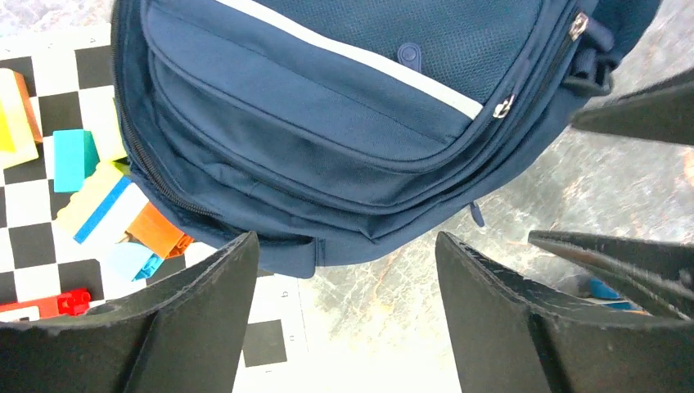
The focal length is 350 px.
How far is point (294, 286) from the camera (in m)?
0.301
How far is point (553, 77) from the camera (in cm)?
22.6
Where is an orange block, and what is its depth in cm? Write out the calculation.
Position in the image: (162, 237)
Endpoints: (137, 216), (182, 252)
Apparent size = sqrt((182 - 137)**2 + (252 - 216)**2) = 58 px
True size ~ 4.5 cm
Distance = focal length * true size / apparent size = 350 * 4.5 / 58 = 27.2 cm
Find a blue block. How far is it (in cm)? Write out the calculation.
Position in the image: (75, 155)
Endpoints: (75, 129), (76, 191)
Apparent size = sqrt((76 - 75)**2 + (191 - 129)**2) = 62 px
True size ~ 5.0 cm
Distance = focal length * true size / apparent size = 350 * 5.0 / 62 = 28.2 cm
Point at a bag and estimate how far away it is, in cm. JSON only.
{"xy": [328, 119], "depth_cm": 20.3}
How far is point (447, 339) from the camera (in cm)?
30.1
